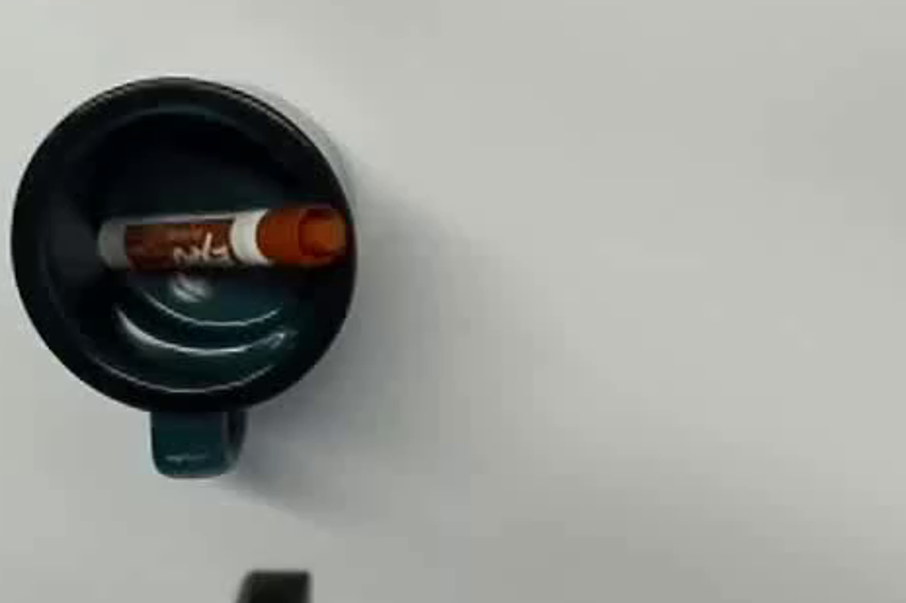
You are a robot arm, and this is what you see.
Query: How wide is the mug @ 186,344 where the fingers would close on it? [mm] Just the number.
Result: 104
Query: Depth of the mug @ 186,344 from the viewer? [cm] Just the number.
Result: 49.7
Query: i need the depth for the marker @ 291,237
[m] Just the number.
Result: 0.416
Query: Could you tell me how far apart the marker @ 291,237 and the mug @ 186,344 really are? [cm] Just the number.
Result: 9.5
